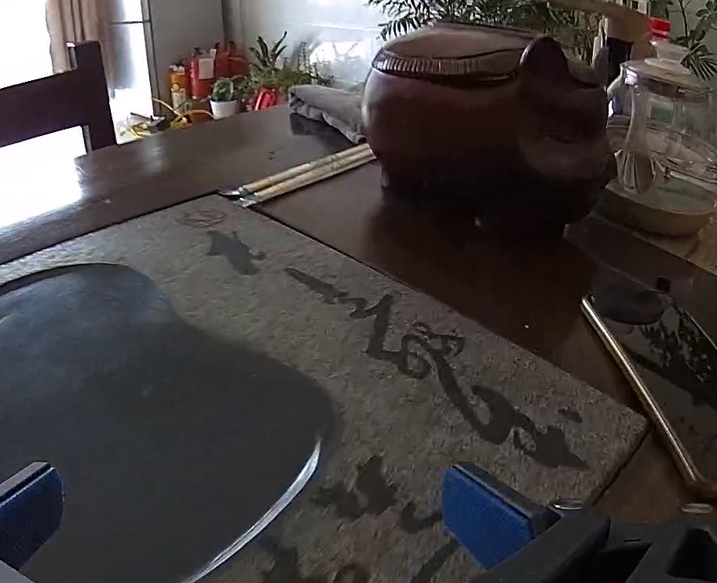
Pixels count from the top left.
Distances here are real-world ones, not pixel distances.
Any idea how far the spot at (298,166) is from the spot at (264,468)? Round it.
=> 38 centimetres
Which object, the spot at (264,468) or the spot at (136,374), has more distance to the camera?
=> the spot at (136,374)
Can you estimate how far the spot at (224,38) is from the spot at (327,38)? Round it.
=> 86 centimetres
